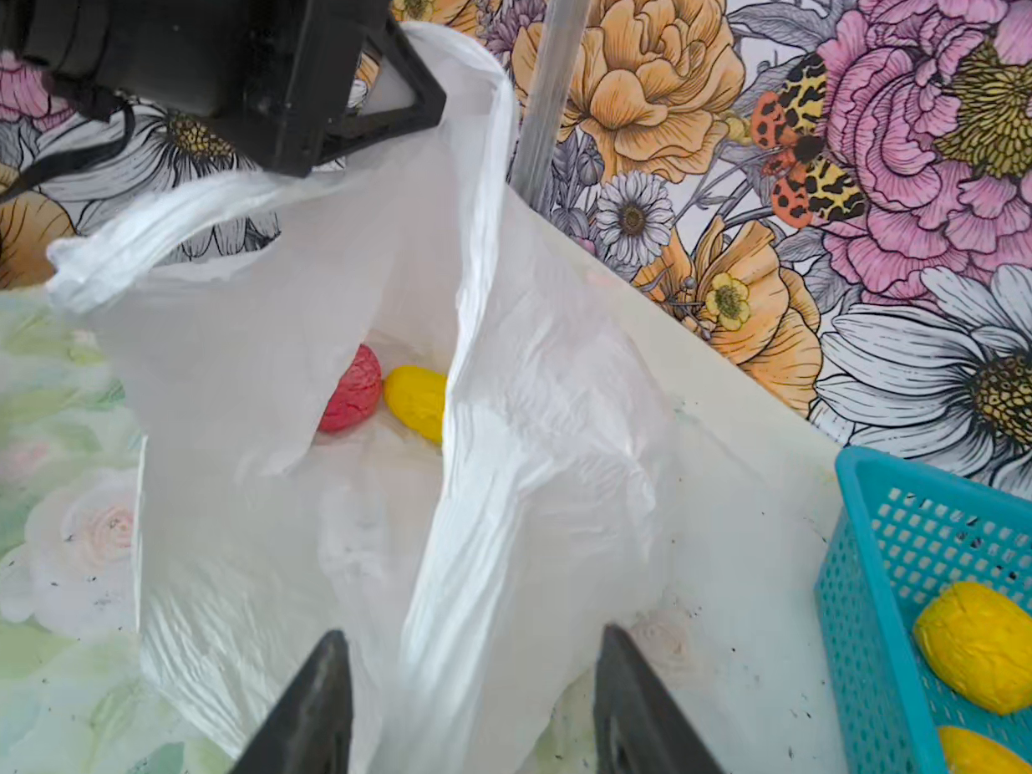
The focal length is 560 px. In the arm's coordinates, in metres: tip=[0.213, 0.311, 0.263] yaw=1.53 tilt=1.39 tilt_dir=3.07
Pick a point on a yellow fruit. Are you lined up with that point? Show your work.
Yellow fruit: at (419, 401)
Where the gripper would land if lowered straight down: below the picture
Error right in the picture ≈ -0.001 m
Error up in the picture ≈ 0.299 m
Picture right, in the arm's axes = (cos(yaw), sin(yaw)) = (cos(1.53), sin(1.53)) = (0.041, 0.999)
Picture up, in the arm's axes = (-sin(yaw), cos(yaw)) = (-0.999, 0.041)
Move = error right * picture right + error up * picture up = -0.001 * (0.041, 0.999) + 0.299 * (-0.999, 0.041) = (-0.299, 0.011) m
Target = tip + move = (0.213, 0.311) + (-0.299, 0.011) = (-0.086, 0.322) m
Distance to move = sqrt((-0.299)^2 + 0.011^2) = 0.299 m
Lined up (within 0.02 m)? 0.299 >= 0.02, so no
